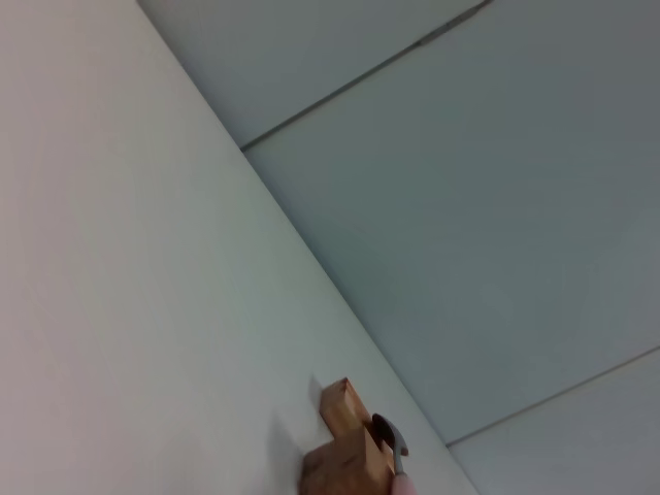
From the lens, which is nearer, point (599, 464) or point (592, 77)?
point (592, 77)

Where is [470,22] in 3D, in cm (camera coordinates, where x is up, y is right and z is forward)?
(16.4, 10.6, 45.5)

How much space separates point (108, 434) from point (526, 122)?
0.430 meters

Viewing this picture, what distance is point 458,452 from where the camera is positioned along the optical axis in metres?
0.678

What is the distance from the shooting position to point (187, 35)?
0.440m

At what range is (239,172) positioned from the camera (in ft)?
1.407

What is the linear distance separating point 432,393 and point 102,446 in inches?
20.48

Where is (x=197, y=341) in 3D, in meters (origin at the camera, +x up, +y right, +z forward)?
(-0.032, -0.044, 0.220)

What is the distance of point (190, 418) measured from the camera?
0.617ft

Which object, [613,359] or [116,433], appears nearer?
[116,433]

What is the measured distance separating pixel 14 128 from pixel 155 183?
85mm

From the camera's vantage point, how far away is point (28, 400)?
13.2 cm

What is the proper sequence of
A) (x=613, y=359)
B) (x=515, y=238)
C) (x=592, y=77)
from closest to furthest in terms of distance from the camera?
(x=592, y=77) < (x=515, y=238) < (x=613, y=359)

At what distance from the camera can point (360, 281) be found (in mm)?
554

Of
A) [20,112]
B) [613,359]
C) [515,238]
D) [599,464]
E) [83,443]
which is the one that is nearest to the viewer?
[83,443]

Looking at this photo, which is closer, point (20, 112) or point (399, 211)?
point (20, 112)

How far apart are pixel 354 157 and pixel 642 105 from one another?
23.0cm

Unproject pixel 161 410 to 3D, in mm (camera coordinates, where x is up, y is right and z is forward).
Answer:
(-45, -45, 176)

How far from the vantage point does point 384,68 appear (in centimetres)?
46.5

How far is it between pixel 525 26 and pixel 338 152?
163mm

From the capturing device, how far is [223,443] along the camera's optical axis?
0.199 meters

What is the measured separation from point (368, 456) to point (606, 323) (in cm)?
45.2

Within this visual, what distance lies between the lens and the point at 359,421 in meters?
0.310
